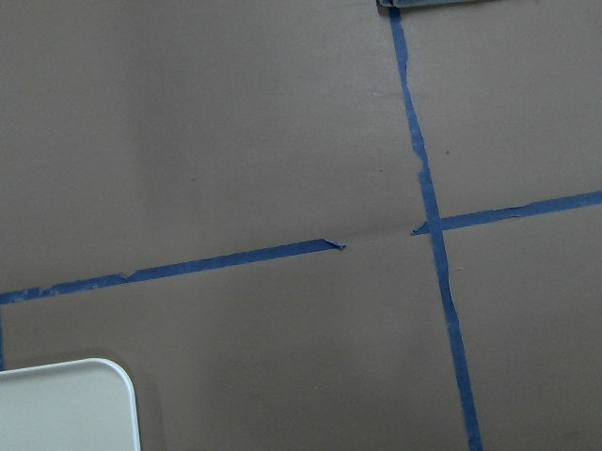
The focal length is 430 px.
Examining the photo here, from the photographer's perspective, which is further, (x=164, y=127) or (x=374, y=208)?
(x=164, y=127)

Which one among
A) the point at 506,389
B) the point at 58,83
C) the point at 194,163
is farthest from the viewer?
the point at 58,83

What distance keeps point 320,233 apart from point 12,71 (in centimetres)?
33.9

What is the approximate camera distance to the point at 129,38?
40.6 centimetres

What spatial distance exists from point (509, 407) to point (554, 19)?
1.029 ft

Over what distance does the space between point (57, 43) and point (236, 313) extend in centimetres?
31.0

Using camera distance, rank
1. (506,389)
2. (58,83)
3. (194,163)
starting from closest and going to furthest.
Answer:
1. (506,389)
2. (194,163)
3. (58,83)

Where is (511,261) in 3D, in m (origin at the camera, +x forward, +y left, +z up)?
(0.342, -0.164, -0.030)

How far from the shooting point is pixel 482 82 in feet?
1.176

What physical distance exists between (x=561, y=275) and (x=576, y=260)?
16 mm

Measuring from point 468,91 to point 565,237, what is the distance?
139 millimetres

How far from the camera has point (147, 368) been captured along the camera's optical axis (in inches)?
14.67

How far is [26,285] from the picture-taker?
0.395 meters

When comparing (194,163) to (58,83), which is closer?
(194,163)

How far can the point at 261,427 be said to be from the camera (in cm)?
35.5

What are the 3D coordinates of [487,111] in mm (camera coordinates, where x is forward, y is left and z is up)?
(356, -152, 92)

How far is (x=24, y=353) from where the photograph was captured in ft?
1.277

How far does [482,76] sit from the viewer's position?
359 mm

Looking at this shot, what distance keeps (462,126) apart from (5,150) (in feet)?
1.369

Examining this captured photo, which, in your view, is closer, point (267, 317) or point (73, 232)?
point (267, 317)

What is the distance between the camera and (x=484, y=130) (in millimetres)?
355

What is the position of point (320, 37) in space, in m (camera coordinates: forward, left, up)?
(0.381, -0.016, 0.164)

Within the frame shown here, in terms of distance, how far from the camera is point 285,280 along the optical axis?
0.364 m
